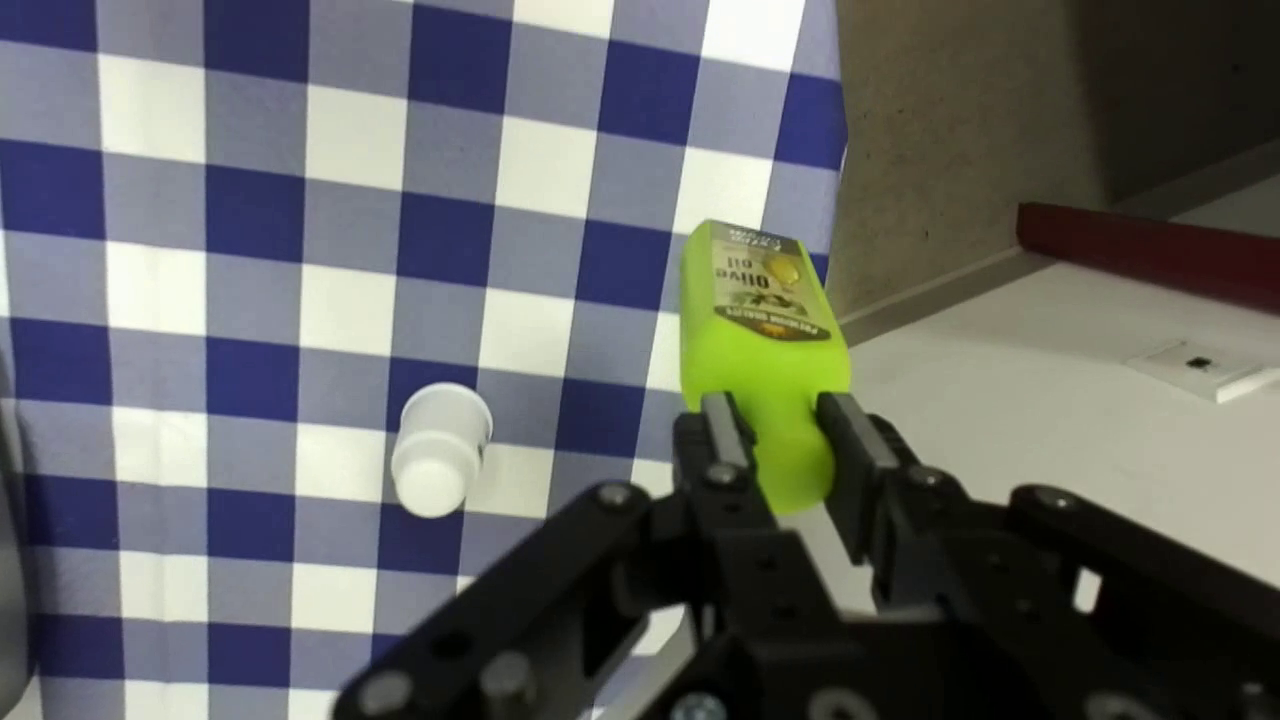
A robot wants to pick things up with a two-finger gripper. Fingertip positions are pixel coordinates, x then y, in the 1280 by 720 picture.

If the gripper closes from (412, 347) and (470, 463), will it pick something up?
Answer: No

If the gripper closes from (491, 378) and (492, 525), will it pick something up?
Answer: No

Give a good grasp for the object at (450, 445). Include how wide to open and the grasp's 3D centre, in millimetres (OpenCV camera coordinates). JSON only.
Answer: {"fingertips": [[376, 424], [501, 473]], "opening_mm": 60, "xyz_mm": [-91, 40, 334]}

